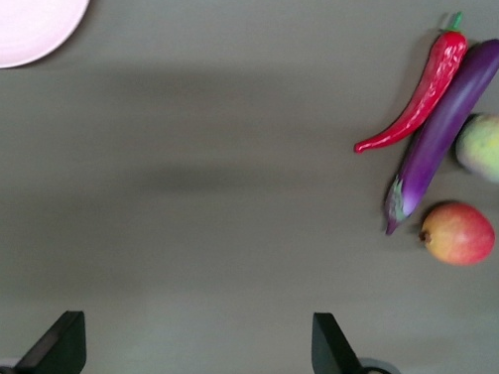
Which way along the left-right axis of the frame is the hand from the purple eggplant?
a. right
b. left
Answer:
b
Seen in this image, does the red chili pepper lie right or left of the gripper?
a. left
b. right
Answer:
b
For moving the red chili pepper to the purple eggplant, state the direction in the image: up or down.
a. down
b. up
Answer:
a
